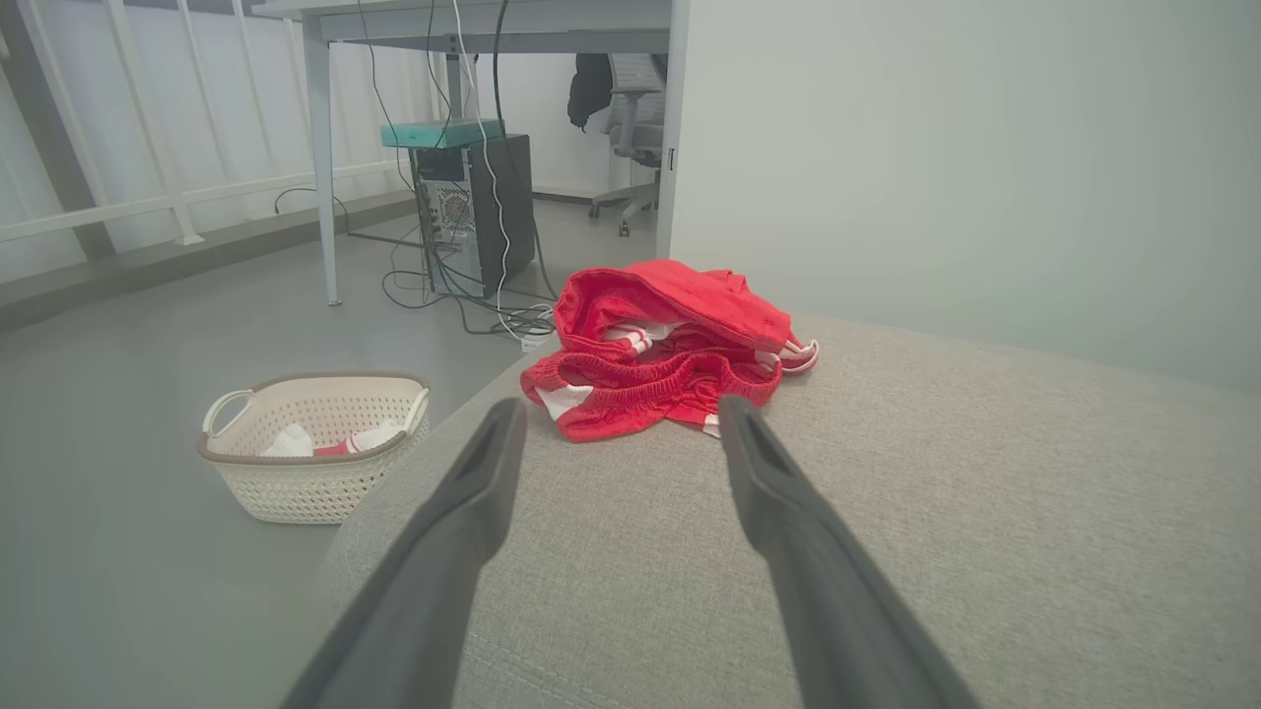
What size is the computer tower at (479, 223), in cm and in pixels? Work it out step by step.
Real span ~ 46.6 cm
Edge pixels: (468, 143), (489, 296)
Span in pixels = sqrt((489 - 468)**2 + (296 - 143)**2) = 154 px
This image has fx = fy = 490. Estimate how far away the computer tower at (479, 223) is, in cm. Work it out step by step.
Distance from the camera = focal length * real span / span in pixels = 490 * 46.6 / 154 = 148.3 cm
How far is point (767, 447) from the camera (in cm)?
8.9
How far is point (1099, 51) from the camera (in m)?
0.579
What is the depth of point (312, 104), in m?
1.266
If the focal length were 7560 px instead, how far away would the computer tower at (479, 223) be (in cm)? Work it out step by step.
Distance from the camera = focal length * real span / span in pixels = 7560 * 46.6 / 154 = 2287.6 cm
